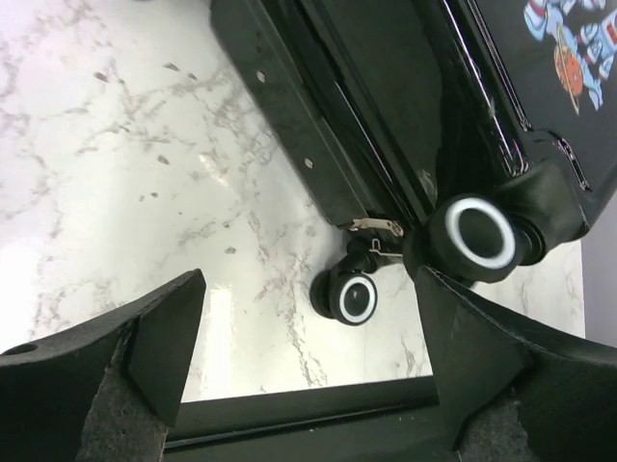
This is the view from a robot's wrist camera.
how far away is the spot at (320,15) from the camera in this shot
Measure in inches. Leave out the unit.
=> 10.2
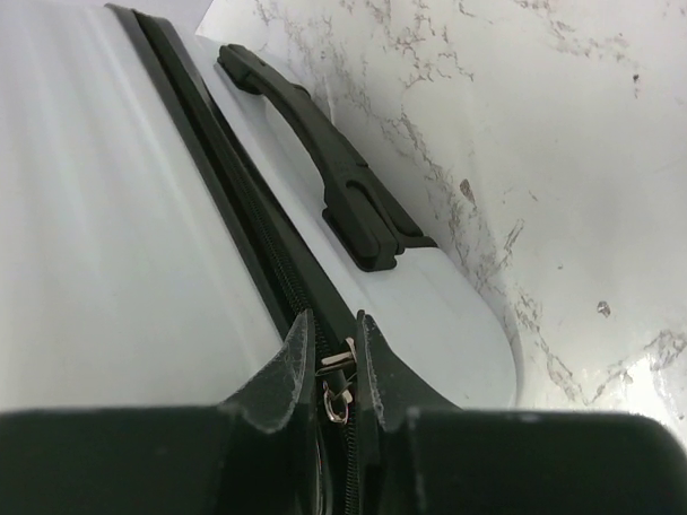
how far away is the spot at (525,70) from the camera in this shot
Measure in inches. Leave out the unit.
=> 8.6
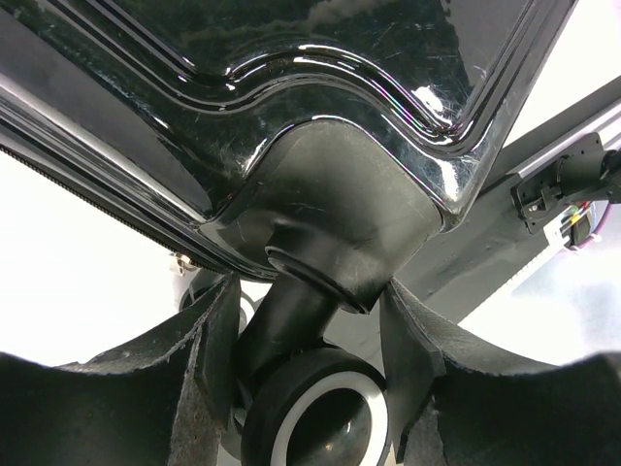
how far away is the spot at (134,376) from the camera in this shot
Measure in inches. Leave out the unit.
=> 2.0
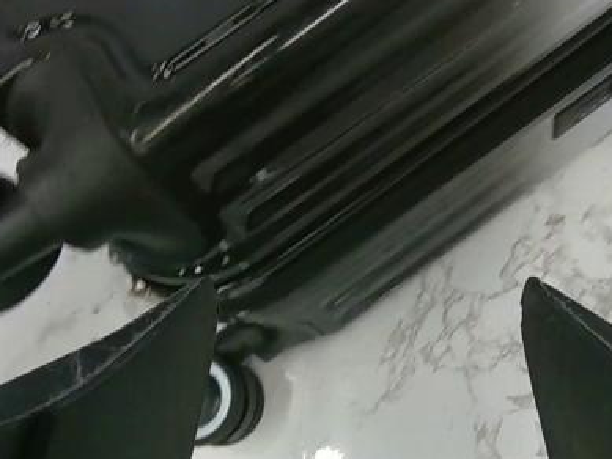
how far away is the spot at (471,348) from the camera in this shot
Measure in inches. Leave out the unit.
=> 14.8
